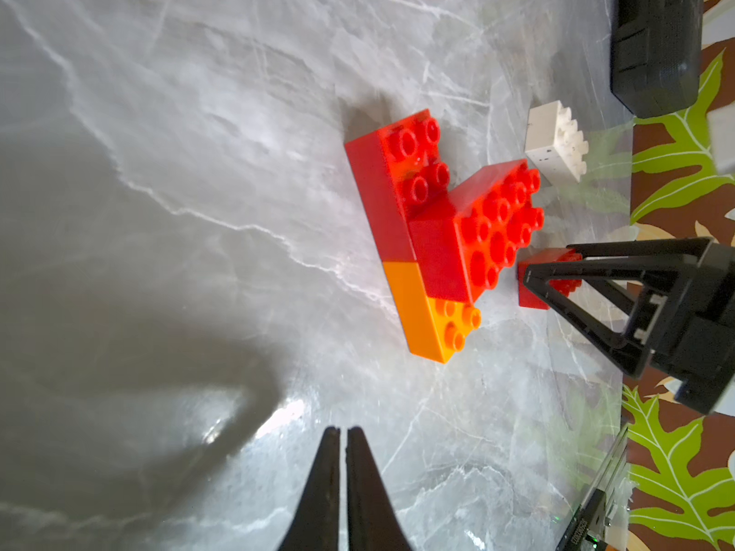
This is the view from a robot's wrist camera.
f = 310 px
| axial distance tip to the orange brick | 48 mm. |
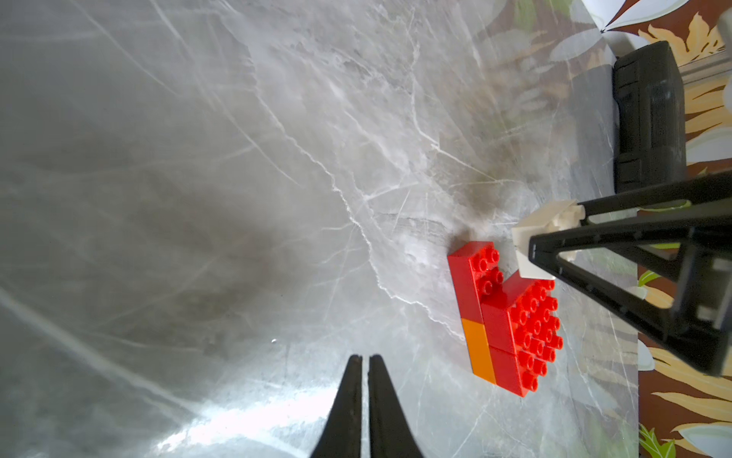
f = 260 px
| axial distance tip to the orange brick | 75 mm. |
